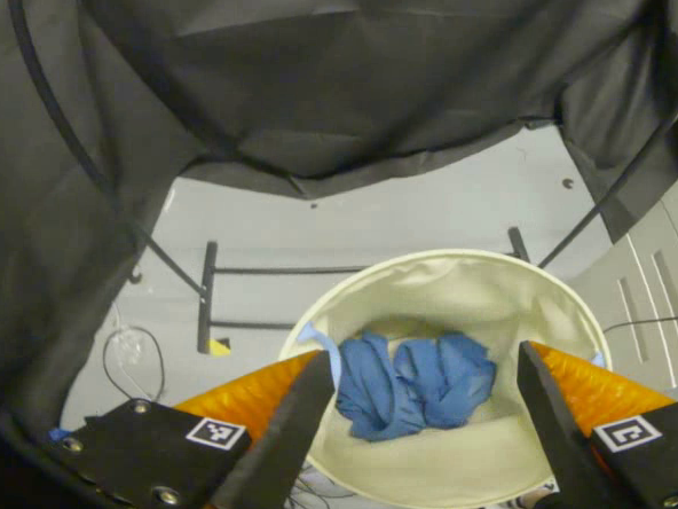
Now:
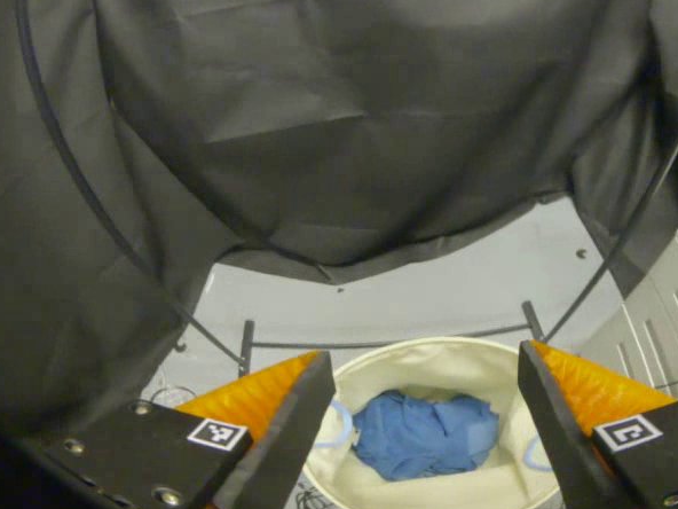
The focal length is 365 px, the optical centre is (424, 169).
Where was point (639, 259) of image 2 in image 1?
[628, 201]
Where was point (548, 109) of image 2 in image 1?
[550, 29]
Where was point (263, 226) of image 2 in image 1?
[233, 133]
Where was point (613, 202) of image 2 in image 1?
[601, 136]
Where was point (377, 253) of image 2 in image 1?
[355, 166]
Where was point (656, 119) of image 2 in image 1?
[655, 60]
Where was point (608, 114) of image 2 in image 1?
[606, 46]
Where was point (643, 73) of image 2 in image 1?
[645, 13]
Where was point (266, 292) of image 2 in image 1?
[231, 209]
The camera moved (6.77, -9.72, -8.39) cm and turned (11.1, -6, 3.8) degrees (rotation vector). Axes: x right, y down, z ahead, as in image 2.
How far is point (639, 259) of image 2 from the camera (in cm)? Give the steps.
In image 1: (628, 201)
Lens distortion: too large to triangulate
Estimated depth: about 108.4 cm
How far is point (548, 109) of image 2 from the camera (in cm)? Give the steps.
In image 1: (550, 29)
Lens distortion: too large to triangulate
Estimated depth: about 111.9 cm
